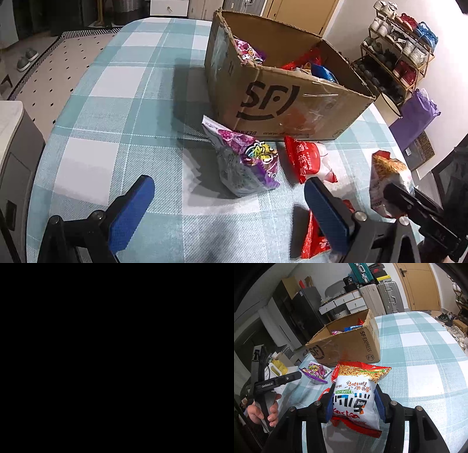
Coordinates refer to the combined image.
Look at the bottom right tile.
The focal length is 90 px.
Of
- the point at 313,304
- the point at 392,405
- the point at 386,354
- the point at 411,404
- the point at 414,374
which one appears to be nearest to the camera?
the point at 392,405

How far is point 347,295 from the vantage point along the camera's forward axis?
5.110 feet

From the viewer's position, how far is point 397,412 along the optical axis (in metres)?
0.062

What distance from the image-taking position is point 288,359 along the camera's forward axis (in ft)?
3.873

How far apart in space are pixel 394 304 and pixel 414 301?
33.47 inches

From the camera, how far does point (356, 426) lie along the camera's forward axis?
9.0 cm

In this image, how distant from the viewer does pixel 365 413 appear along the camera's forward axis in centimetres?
8.9

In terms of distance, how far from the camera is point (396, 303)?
4.866 ft

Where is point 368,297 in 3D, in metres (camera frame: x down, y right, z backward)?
(-1.456, 0.295, -1.552)

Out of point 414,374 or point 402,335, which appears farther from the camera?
point 402,335

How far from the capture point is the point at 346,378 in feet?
0.368

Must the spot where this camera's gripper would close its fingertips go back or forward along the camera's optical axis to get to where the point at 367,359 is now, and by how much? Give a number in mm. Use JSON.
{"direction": "forward", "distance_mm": 105}

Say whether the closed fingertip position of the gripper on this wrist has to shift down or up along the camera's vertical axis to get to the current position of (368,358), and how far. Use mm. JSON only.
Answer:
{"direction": "up", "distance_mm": 50}

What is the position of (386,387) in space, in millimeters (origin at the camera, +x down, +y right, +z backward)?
(49, 67, -178)

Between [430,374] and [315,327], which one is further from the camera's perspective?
[315,327]

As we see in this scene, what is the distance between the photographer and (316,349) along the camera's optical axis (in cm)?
25.6

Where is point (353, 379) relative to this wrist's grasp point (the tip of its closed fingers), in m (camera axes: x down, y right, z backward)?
(-0.017, -0.003, 0.020)

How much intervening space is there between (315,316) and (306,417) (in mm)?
2245

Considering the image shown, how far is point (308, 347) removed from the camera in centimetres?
25.7

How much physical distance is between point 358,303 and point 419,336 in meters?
1.961

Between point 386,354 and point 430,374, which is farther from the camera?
point 386,354

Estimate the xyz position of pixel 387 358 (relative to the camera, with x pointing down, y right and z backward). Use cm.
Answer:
(-1.3, 8.8, -23.3)

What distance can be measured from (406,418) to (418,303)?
282.9 cm

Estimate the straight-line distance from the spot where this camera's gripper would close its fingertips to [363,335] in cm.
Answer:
11.4

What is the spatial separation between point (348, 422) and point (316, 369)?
0.676 feet

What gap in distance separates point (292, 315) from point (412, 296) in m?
3.390

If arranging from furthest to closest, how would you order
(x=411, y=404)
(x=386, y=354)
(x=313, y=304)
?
1. (x=313, y=304)
2. (x=386, y=354)
3. (x=411, y=404)
